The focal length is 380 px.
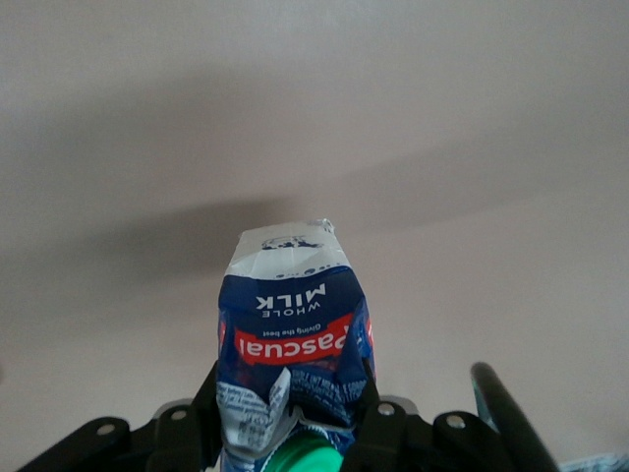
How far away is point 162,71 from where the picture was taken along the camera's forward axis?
346 mm

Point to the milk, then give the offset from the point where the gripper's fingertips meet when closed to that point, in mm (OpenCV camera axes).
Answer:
(292, 339), offset (3, -27, -41)

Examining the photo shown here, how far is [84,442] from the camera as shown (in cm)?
10.1

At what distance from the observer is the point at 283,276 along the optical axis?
0.478ft

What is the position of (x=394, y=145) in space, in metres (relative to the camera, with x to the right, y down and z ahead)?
(0.083, -0.099, 0.407)

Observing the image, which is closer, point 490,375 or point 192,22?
point 490,375

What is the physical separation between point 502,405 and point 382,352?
45.5cm

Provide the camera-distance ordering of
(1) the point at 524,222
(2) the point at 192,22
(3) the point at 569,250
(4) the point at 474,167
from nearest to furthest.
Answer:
(2) the point at 192,22, (4) the point at 474,167, (1) the point at 524,222, (3) the point at 569,250

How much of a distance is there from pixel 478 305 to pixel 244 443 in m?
0.482

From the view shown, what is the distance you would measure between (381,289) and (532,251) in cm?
20.6

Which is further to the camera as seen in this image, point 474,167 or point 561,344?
point 561,344

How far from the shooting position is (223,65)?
1.150ft

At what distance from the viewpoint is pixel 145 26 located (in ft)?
1.077

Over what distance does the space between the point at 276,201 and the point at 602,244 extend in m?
0.443

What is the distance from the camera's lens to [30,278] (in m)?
0.421

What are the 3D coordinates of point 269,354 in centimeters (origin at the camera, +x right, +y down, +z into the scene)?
(-1.5, 3.7, 12.1)

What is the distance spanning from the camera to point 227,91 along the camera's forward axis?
36.1 cm

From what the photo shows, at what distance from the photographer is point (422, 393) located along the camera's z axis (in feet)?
1.965
